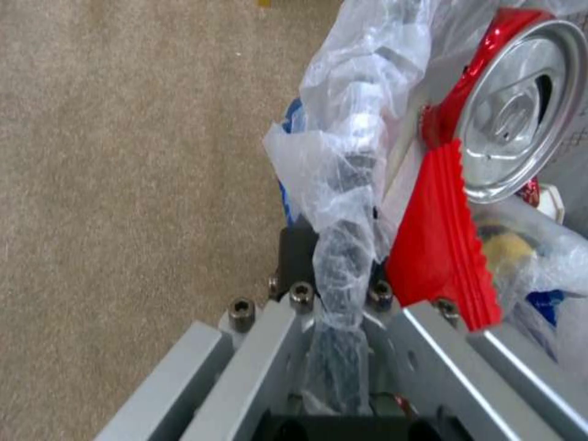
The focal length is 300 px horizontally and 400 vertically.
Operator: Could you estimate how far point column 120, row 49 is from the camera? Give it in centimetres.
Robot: approx. 48.3 cm
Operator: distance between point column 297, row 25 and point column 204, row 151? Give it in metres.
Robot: approx. 0.280 m
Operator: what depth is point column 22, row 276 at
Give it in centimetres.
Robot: approx. 35.9 cm
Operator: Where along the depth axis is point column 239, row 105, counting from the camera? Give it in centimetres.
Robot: approx. 49.4 cm
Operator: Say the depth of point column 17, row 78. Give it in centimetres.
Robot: approx. 43.5 cm
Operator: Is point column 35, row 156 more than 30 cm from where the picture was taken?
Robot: yep
